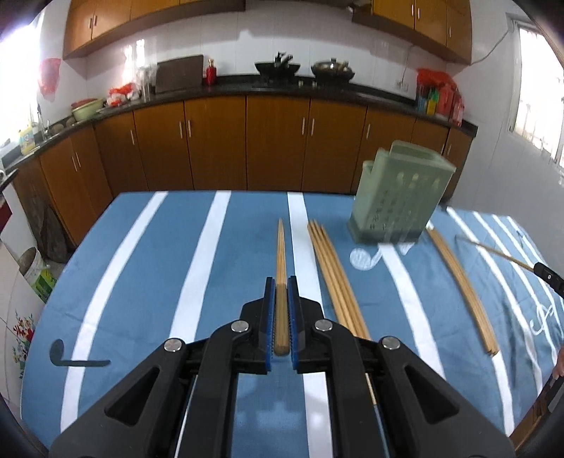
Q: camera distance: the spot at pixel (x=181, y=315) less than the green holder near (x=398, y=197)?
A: Yep.
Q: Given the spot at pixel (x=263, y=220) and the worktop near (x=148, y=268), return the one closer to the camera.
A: The worktop near (x=148, y=268).
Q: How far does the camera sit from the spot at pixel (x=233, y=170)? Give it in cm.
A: 138.9 cm.
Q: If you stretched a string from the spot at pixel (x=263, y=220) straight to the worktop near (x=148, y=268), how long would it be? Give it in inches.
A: 7.3 in.
